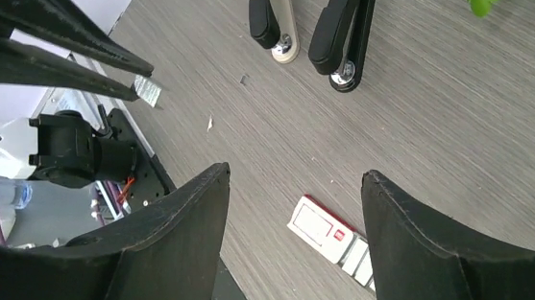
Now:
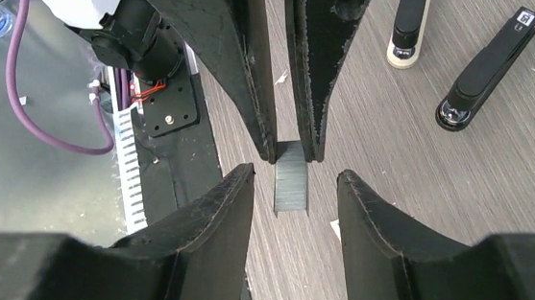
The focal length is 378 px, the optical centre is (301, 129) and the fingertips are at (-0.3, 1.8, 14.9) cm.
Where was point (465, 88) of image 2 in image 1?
[314, 55]
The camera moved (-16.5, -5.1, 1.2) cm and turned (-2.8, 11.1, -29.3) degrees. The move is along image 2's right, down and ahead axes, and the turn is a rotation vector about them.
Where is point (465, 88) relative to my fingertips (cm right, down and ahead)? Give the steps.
In image 1: (314, 55)
Lens distortion: small
Without the rotation = (314, 55) rotated by (2.8, -11.1, 29.3) degrees = (283, 34)
Shift in x = 283 - 465 = -182 px
Pixels from centre = 283 - 301 = -18 px
Depth = (focal length × move right - pixels from centre × move ahead) / shift = (378 × (-16.5) - (-18) × 1.2) / (-182) = (-6237 - (-21.6)) / (-182) = -6215.4 / (-182) = 34.2 cm
Right of the camera ≈ 15.0 cm
Down from the camera ≈ -3.7 cm
Offset = (right, down, depth) - fingertips = (15.0, -3.7, 34.2) - (-0.3, 1.8, 14.9) = (15.3, -5.5, 19.3) cm
Between the fingers? no
